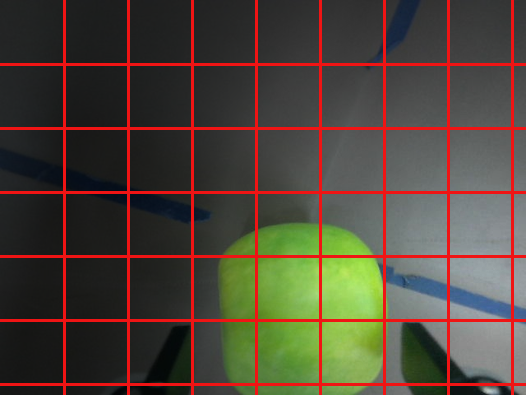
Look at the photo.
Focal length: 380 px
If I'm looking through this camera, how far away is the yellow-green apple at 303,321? 14.6 cm.
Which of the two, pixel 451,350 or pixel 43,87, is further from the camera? Pixel 451,350.
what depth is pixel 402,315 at 22.8 cm.
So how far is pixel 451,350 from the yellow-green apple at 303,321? 14.6 cm.
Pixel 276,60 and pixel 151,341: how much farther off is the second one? 3.2 cm.
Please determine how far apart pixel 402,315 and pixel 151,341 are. 14.7 cm.
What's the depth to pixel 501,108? 20.1 cm.
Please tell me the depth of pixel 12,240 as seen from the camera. 19.2 cm.
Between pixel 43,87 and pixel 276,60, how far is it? 10.9 cm.
